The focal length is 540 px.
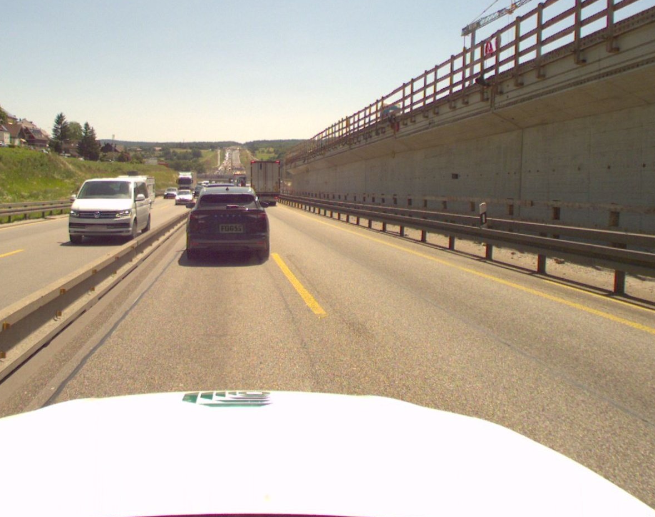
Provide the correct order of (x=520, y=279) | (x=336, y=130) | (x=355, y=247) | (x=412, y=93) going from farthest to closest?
(x=336, y=130) > (x=412, y=93) > (x=355, y=247) > (x=520, y=279)

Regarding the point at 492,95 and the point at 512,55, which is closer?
the point at 512,55

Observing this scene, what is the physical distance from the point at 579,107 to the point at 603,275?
626cm

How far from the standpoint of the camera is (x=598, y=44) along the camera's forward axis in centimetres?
1316

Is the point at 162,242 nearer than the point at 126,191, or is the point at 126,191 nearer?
the point at 162,242

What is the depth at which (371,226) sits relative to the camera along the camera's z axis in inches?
889

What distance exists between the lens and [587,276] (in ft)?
35.0

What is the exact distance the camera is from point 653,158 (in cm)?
1343

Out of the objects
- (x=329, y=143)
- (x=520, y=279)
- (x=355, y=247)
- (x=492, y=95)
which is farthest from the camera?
(x=329, y=143)

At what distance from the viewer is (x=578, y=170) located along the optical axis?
16.0 meters

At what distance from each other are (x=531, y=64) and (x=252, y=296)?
1207 centimetres

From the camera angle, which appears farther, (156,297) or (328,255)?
(328,255)

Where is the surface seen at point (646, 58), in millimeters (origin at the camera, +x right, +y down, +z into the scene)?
(6222, -4042, 11926)

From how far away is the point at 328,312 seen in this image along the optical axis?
697 centimetres

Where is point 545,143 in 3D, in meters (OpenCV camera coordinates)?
(6.23, -3.46, 17.30)

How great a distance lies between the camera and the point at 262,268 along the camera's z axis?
10.5m

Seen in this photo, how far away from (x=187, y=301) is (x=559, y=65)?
11936 millimetres

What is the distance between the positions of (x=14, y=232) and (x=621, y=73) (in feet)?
61.3

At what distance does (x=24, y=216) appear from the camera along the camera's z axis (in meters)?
24.8

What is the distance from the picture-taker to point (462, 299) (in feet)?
26.3

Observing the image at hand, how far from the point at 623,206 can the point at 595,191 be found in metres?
3.34

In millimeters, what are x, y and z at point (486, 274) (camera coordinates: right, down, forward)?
(2672, 210, 10472)

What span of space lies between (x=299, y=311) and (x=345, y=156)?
34934 mm
